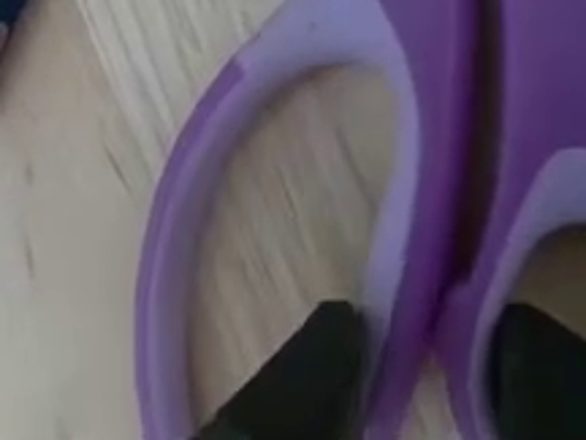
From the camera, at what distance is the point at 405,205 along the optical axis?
97mm

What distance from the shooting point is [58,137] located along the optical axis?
0.117 metres

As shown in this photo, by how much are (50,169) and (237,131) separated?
28 millimetres

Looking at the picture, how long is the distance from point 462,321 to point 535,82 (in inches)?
1.10

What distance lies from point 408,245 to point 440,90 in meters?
0.018

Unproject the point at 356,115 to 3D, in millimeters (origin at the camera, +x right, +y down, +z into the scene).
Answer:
(8, -12, 103)

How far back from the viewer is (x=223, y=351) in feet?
0.383

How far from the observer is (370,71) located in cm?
10.1

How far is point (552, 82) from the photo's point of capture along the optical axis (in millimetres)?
89

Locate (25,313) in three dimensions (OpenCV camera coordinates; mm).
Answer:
(-37, 13, 126)

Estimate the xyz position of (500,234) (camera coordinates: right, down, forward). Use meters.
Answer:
(0.023, 0.002, 0.094)

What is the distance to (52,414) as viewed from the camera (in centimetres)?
12.8

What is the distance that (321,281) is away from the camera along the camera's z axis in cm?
11.0

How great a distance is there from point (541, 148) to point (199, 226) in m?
0.045

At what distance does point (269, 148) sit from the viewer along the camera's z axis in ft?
0.354

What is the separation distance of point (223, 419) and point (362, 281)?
0.117 ft

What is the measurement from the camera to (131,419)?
124mm
